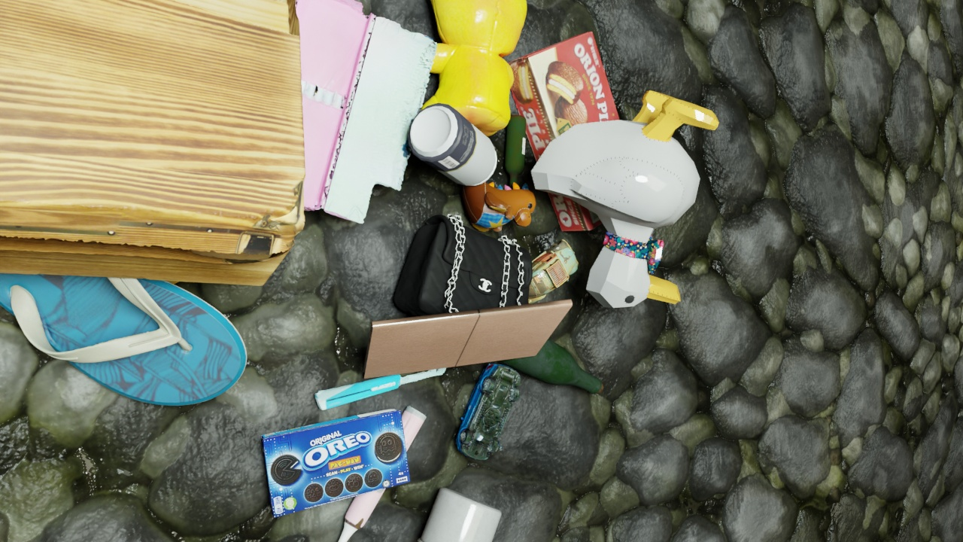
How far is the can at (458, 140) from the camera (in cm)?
77.5
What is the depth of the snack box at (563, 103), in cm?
91.1
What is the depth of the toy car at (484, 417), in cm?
85.6
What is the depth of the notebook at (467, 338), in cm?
75.3
